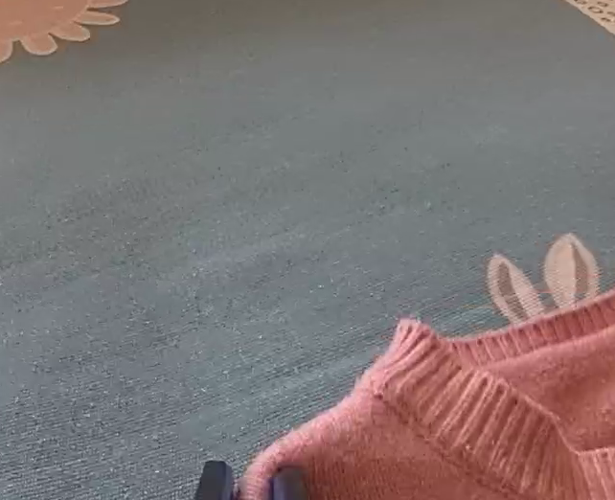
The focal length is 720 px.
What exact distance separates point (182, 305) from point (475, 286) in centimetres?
11.0

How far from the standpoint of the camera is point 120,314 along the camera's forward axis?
0.251 metres

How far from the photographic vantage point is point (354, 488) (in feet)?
0.491

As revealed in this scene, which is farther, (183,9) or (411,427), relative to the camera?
(183,9)

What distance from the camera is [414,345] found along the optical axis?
17.4cm

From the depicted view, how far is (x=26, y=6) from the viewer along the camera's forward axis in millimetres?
431

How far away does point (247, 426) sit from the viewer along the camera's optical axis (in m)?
0.222

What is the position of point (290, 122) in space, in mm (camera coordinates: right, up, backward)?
(-8, 61, -337)

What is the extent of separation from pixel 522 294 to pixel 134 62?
24.1 cm

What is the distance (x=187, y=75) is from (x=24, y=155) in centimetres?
9.9

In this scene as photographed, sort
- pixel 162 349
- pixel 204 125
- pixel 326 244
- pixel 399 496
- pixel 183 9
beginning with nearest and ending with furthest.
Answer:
1. pixel 399 496
2. pixel 162 349
3. pixel 326 244
4. pixel 204 125
5. pixel 183 9

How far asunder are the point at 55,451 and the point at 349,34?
0.290 meters

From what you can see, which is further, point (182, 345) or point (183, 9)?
point (183, 9)

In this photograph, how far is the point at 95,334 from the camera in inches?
9.61

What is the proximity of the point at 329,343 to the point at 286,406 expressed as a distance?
0.030 m

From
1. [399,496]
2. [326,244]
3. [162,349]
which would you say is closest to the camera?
[399,496]

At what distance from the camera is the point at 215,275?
26.7cm

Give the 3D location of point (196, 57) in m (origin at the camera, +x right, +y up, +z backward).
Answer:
(-0.059, 0.106, -0.380)

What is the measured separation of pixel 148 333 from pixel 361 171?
121mm

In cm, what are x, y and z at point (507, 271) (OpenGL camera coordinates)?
(7.8, -0.8, -27.2)

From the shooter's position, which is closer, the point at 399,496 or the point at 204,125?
the point at 399,496

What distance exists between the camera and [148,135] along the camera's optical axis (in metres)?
0.328

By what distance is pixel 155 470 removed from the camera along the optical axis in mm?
208
